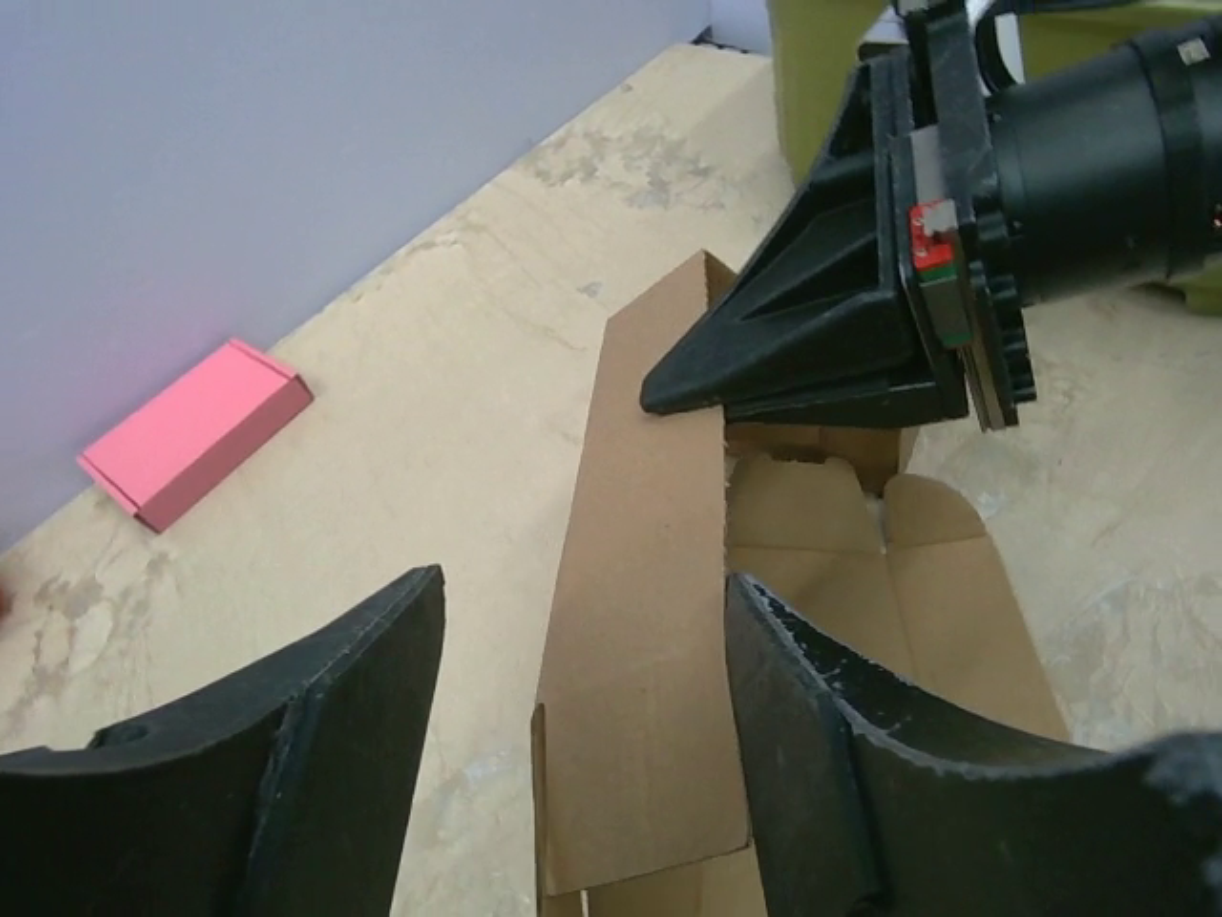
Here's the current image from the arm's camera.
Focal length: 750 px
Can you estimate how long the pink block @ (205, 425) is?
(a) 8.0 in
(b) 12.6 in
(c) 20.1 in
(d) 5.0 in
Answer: d
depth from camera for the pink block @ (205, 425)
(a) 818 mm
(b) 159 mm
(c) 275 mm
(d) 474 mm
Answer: d
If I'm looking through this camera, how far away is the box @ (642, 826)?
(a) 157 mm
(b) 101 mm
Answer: a
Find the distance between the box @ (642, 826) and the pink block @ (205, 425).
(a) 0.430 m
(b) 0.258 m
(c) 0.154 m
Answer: a
